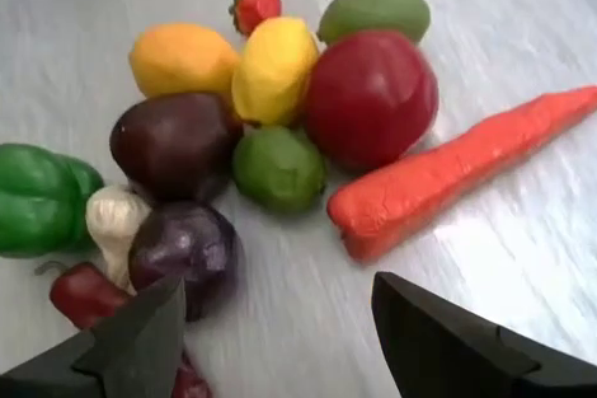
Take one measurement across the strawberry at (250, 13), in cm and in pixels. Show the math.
Physical span ≈ 3.4 cm
Edge pixels: (230, 13), (280, 13)
Span in pixels = 280 − 230 = 50 px
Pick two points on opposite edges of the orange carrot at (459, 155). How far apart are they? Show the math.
Physical span ≈ 12.4 cm
Edge pixels: (342, 234), (553, 93)
Span in pixels = √((553 − 342)² + (234 − 93)²) = 254 px
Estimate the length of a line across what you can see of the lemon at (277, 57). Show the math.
Physical span ≈ 6.4 cm
Edge pixels: (255, 121), (292, 18)
Span in pixels = √((292 − 255)² + (121 − 18)²) = 109 px
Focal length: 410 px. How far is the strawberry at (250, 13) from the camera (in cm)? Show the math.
Distance from the camera = focal length × physical span / span in pixels = 410 × 3.4 / 50 = 27.9 cm
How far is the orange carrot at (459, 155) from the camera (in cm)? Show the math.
Distance from the camera = focal length × physical span / span in pixels = 410 × 12.4 / 254 = 20.0 cm
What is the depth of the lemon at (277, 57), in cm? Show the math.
Distance from the camera = focal length × physical span / span in pixels = 410 × 6.4 / 109 = 24.1 cm
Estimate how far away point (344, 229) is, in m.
0.200
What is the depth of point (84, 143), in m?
0.329
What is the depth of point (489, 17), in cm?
23.8
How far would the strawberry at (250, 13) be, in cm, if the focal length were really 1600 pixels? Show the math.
Distance from the camera = focal length × physical span / span in pixels = 1600 × 3.4 / 50 = 108.8 cm
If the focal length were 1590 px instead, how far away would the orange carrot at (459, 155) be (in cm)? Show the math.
Distance from the camera = focal length × physical span / span in pixels = 1590 × 12.4 / 254 = 77.6 cm
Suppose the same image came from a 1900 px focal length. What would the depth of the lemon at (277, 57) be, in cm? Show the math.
Distance from the camera = focal length × physical span / span in pixels = 1900 × 6.4 / 109 = 111.6 cm
